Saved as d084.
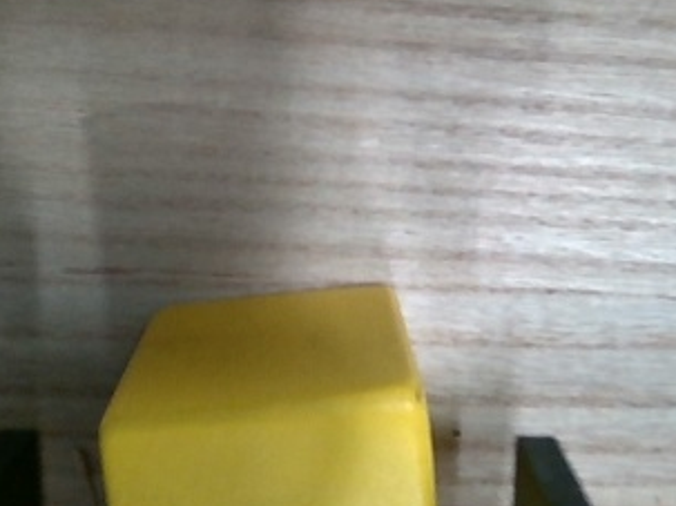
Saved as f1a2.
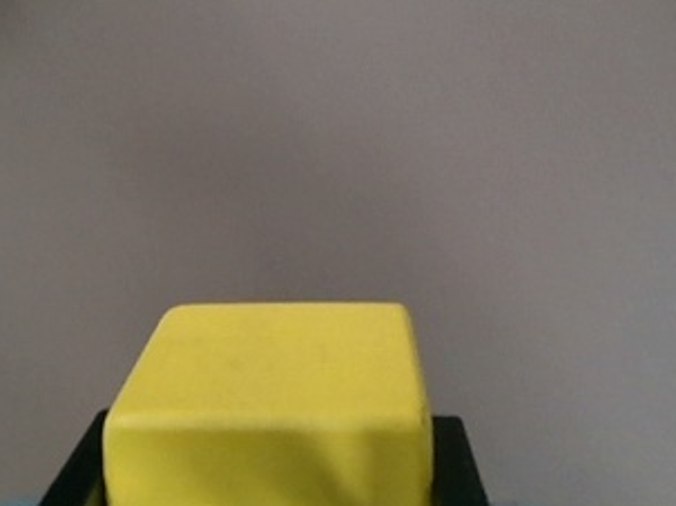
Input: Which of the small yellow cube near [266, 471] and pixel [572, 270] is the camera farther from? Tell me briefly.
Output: Pixel [572, 270], by depth.
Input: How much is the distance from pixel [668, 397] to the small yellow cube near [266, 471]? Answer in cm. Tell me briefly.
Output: Just about 43.6 centimetres.
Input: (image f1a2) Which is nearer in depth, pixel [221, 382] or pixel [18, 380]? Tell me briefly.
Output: Closer: pixel [221, 382]
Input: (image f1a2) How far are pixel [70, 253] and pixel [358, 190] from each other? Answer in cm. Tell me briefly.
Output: Looks like 17.2 centimetres.
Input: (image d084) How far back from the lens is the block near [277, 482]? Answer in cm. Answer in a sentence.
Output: The block near [277, 482] sits about 13.5 centimetres away.
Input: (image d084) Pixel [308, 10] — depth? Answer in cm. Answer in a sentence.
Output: That's 16.2 centimetres.
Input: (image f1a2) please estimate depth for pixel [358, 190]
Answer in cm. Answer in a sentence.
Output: The camera is 48.9 centimetres from pixel [358, 190].
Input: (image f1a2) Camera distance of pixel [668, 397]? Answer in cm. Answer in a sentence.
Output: Its depth is about 52.0 centimetres.
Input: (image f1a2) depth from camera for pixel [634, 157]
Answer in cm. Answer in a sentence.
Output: It's about 47.6 centimetres away.
